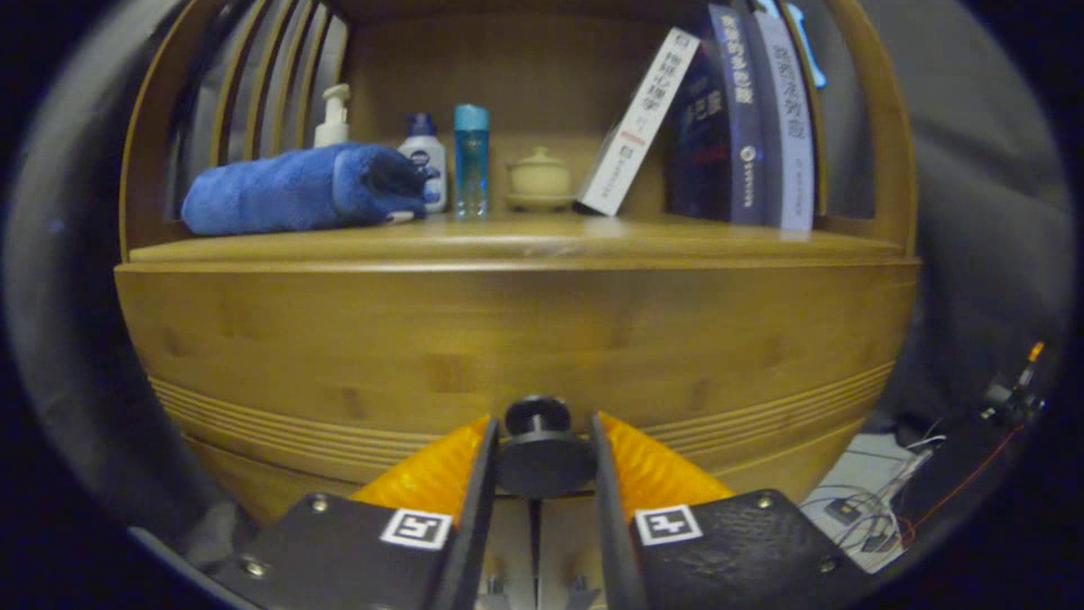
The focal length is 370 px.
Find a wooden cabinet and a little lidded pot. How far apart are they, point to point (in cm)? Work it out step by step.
Wooden cabinet: at (516, 342), depth ~ 14.8 cm
Little lidded pot: at (540, 177), depth ~ 38.5 cm
Gap across the image ~ 15.6 cm
Depth gap = 38.5 - 14.8 = 23.7 cm
Distance = sqrt(gap across the image**2 + depth gap**2) = sqrt(15.6**2 + 23.7**2) = 28.4 cm
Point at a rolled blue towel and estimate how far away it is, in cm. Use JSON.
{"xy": [293, 190], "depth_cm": 17.7}
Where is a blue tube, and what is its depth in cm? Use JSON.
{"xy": [470, 158], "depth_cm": 38.6}
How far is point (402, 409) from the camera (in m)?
0.151
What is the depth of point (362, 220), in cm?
20.2
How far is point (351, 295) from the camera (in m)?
0.135
